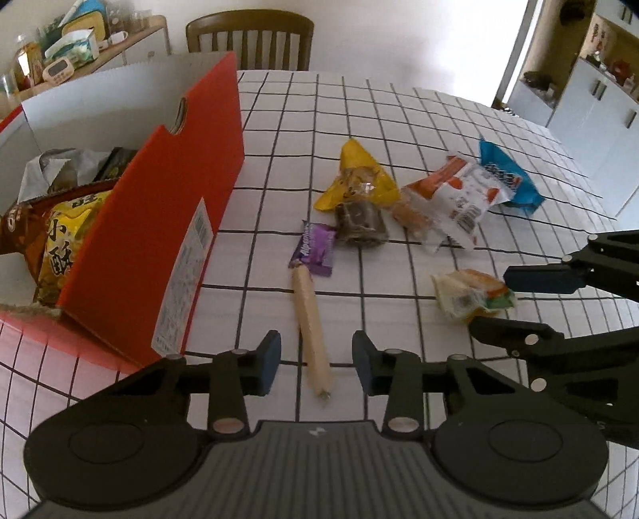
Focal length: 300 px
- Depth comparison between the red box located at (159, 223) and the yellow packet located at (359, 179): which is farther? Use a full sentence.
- Of the two, the red box located at (159, 223) and the yellow packet located at (359, 179), the farther is the yellow packet.
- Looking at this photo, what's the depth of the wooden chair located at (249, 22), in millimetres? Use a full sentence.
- The z-distance from the camera to the wooden chair located at (249, 22) is 684 millimetres.
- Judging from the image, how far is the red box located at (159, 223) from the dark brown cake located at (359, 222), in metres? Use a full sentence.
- The actual distance between the red box located at (159, 223) and the dark brown cake located at (359, 222) is close to 0.119 metres.
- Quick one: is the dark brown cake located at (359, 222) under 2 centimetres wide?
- no
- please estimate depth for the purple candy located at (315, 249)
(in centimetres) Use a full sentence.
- Relative to the camera, the purple candy located at (315, 249) sits at a depth of 19.3 centimetres.
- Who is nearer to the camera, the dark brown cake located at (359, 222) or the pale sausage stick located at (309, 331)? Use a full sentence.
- In this photo, of the dark brown cake located at (359, 222) and the pale sausage stick located at (309, 331), the one closer to the camera is the pale sausage stick.
